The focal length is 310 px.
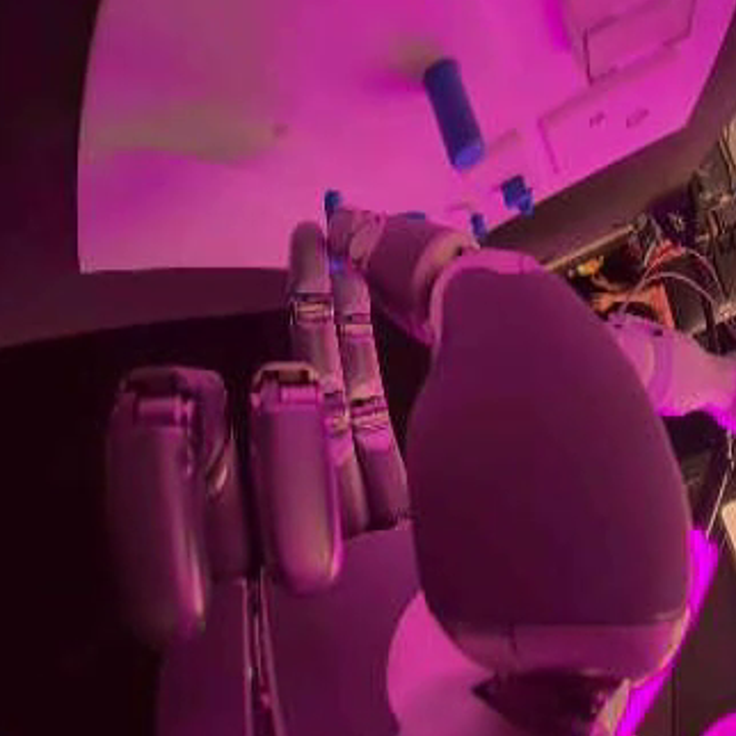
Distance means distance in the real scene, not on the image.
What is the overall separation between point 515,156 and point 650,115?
0.457 feet

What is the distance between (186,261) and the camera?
0.204 m

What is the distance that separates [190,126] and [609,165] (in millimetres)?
392

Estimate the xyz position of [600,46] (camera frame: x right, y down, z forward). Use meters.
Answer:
(0.104, -0.122, 0.084)

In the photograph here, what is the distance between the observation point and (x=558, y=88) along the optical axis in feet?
0.440

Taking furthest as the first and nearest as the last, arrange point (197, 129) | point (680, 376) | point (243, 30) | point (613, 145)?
point (680, 376) > point (613, 145) > point (197, 129) > point (243, 30)

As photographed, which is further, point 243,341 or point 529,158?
point 243,341

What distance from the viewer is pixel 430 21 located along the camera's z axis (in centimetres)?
9.2

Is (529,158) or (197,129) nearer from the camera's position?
(197,129)

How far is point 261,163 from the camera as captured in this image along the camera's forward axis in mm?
147

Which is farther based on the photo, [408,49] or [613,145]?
[613,145]

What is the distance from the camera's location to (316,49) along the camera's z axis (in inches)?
3.77

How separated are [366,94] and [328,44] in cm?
3.4

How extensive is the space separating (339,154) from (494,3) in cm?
10.4

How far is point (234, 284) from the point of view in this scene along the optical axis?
27.5 centimetres

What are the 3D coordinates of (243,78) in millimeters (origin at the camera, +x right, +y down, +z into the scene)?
(-54, -90, 98)

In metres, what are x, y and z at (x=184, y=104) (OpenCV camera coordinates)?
(-0.079, -0.083, 0.097)

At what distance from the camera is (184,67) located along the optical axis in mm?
83

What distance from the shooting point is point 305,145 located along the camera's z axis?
0.145 m

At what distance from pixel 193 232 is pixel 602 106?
287 mm

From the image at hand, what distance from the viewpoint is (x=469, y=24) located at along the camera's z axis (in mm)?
94

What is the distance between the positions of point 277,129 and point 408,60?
2.62 inches

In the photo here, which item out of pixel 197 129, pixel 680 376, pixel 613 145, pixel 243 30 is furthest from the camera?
pixel 680 376
